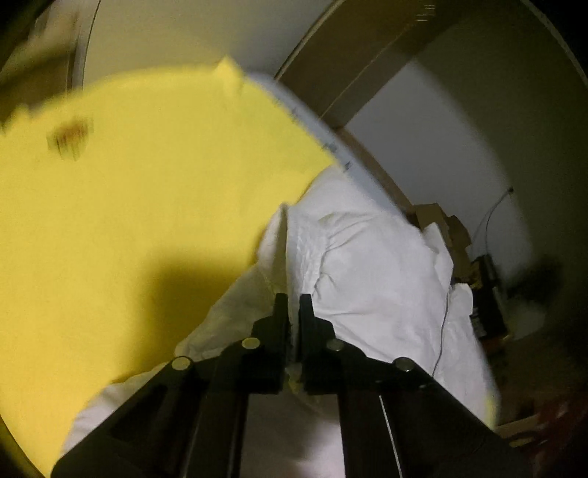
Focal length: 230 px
Is the point at <207, 157> further back in the scene than the point at <359, 111>? No
More than 30 cm between the camera and the point at <194, 320>? No
Camera distance of the point at <276, 265> in centimetres? 17.4 cm
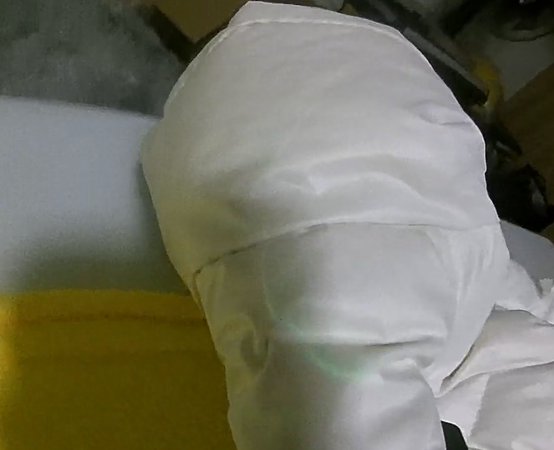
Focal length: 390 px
Is the point at <30, 277> further back in the scene than the point at <272, 220>? Yes
More than 300 cm between the camera and the point at <528, 191>? No
Camera distance of the point at <128, 225> in centimetres? 19.3 cm
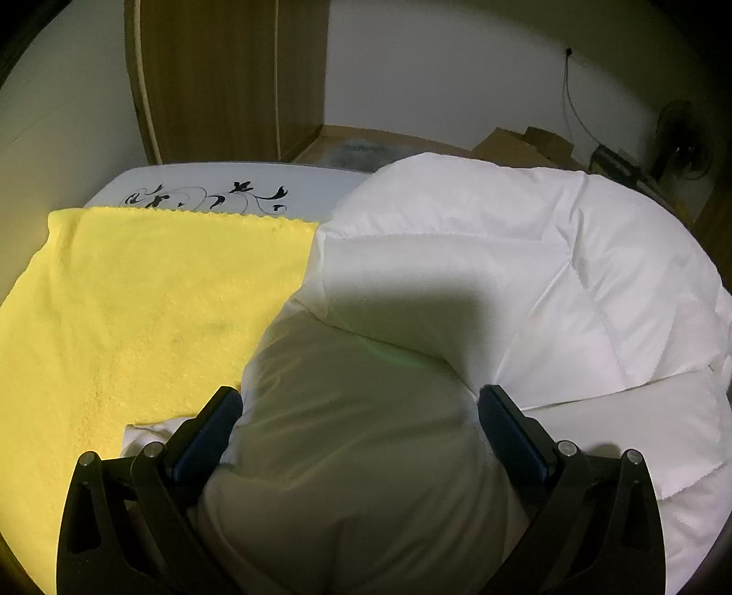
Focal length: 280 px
Is the point at <515, 446> further back in the scene than the point at <141, 191>? No
More than 200 cm between the camera and the point at <458, 78>? No
Camera distance of the point at <181, 107> in centimetres? 36.4 cm
